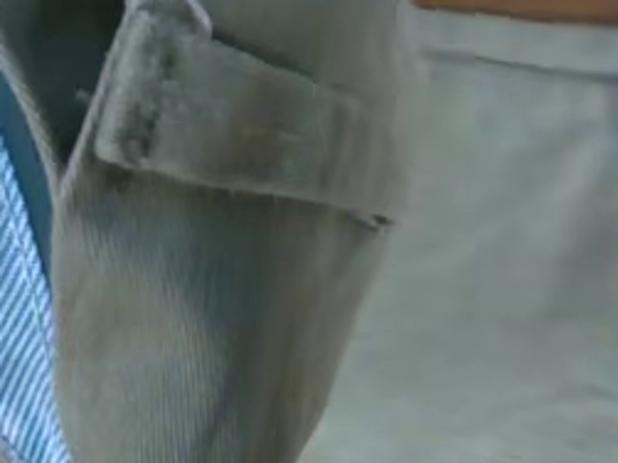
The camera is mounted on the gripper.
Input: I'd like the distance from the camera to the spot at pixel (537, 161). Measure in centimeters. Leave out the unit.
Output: 42.2
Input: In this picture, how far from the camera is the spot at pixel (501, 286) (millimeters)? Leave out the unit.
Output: 415
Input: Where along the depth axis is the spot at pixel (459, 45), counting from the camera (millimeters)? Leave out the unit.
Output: 425
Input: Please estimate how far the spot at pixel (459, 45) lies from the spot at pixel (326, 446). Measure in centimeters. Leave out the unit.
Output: 21.1
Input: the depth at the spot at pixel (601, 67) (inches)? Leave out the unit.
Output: 16.9
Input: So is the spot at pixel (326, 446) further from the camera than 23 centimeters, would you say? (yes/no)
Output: yes
